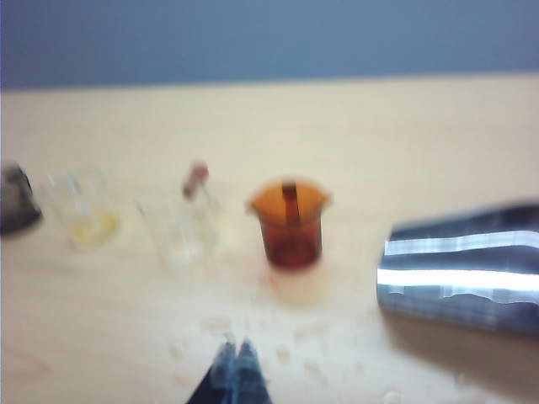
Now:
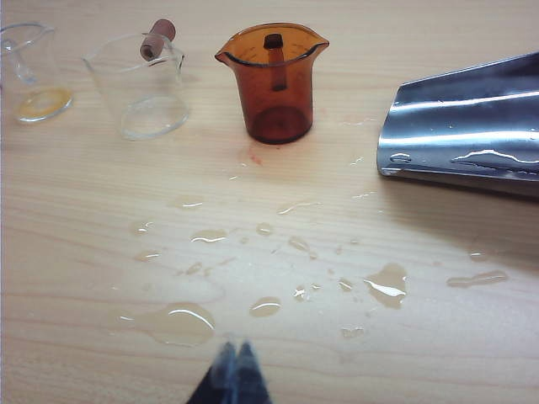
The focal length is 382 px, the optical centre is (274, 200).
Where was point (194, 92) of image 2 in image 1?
[222, 220]
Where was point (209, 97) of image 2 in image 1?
[234, 225]
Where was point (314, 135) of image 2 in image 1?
[323, 263]
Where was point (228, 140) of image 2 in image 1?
[251, 266]
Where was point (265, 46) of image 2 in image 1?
[283, 196]
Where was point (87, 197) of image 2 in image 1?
[131, 316]
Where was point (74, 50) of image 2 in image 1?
[122, 180]
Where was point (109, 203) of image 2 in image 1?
[150, 322]
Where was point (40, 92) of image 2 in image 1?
[93, 217]
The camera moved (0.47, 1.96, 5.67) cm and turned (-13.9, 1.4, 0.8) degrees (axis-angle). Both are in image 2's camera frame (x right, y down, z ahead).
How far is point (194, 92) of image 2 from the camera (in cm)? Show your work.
Same point in image 1: (222, 220)
Lens distortion: small
Without the rotation = (222, 220) rotated by (13.9, -1.4, -0.8) degrees = (211, 127)
Disparity in y = 127 - 92 = 35 px
Pixels from centre = 127 - 200 = -73 px
Depth = (focal length * move down - pixels from centre * move ahead) / disparity = (382 * 1.96 - (-73) * 5.67) / 35 = (748.72 - (-413.91)) / 35 = 1162.63 / 35 = 33.2 cm
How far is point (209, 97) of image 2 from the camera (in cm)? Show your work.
Same point in image 1: (234, 225)
Lens distortion: small
Without the rotation = (234, 225) rotated by (13.9, -1.4, -0.8) degrees = (224, 132)
Disparity in y = 132 - 97 = 35 px
Pixels from centre = 132 - 200 = -68 px
Depth = (focal length * move down - pixels from centre * move ahead) / disparity = (382 * 1.96 - (-68) * 5.67) / 35 = (748.72 - (-385.56)) / 35 = 1134.28 / 35 = 32.4 cm
